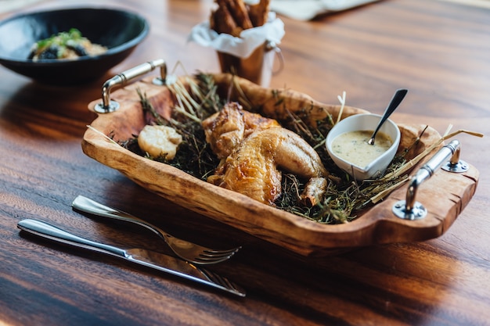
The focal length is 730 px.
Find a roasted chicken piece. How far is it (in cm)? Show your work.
Position in the image: (261, 155)
Endpoints: (204, 127), (325, 187)
Size in the image = √((325 - 204)² + (187 - 127)²) = 135 px
Physical size ≈ 13.7 cm
Depth = focal length × physical size / size in the image = 730 × 13.7 / 135 = 74.1 cm
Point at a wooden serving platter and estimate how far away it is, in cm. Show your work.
Position in the image: (264, 215)
Endpoints: (85, 137), (455, 218)
Size in the image = √((455 - 85)² + (218 - 137)²) = 379 px
Physical size ≈ 34.9 cm
Depth = focal length × physical size / size in the image = 730 × 34.9 / 379 = 67.2 cm
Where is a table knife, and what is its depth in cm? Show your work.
Position in the image: (135, 256)
Endpoints: (19, 222), (244, 291)
Size in the image = √((244 - 19)² + (291 - 222)²) = 235 px
Physical size ≈ 22.1 cm
Depth = focal length × physical size / size in the image = 730 × 22.1 / 235 = 68.7 cm
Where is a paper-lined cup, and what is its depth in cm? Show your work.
Position in the image: (244, 48)
Endpoints: (189, 40), (277, 52)
Size in the image = √((277 - 189)² + (52 - 40)²) = 89 px
Physical size ≈ 11.8 cm
Depth = focal length × physical size / size in the image = 730 × 11.8 / 89 = 96.8 cm
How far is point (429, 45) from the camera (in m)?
1.154
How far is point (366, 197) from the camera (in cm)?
71.0
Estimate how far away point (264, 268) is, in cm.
68.1
